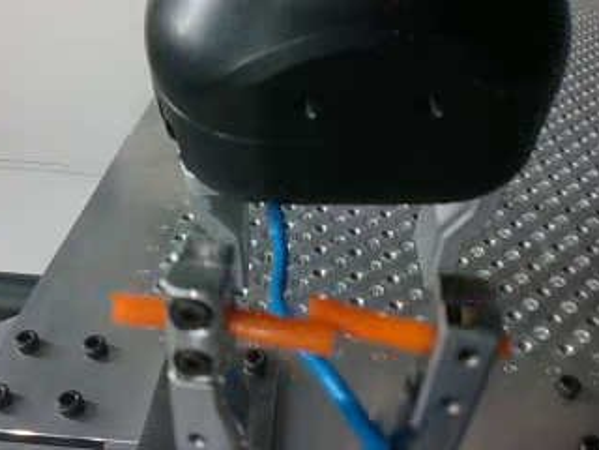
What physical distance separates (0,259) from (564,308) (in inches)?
50.09

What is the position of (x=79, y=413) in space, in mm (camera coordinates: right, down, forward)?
(-91, 78, 233)

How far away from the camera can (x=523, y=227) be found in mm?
354

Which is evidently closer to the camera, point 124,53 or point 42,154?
point 124,53

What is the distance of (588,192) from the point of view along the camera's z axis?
39.1 cm

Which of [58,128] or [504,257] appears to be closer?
[504,257]

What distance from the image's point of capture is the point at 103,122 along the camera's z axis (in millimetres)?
1467

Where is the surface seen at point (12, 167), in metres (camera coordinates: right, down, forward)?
(-0.789, -0.157, 1.561)

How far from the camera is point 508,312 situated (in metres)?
0.296

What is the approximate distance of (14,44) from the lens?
1.349m

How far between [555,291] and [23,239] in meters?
1.295

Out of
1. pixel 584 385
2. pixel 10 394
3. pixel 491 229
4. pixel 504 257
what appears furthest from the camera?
pixel 491 229

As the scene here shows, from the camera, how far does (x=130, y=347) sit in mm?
260

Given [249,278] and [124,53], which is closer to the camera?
[249,278]

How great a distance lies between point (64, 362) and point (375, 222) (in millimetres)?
192

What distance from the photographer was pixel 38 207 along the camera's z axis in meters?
1.438

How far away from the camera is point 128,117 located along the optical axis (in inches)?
57.30

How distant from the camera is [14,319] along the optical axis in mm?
293

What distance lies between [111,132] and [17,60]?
26.5 centimetres

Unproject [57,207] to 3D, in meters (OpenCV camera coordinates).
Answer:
(-0.616, -0.045, 1.444)

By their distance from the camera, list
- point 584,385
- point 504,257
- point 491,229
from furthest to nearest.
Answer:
point 491,229, point 504,257, point 584,385

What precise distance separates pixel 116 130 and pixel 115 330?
4.283 ft

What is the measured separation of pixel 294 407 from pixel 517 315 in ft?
0.429
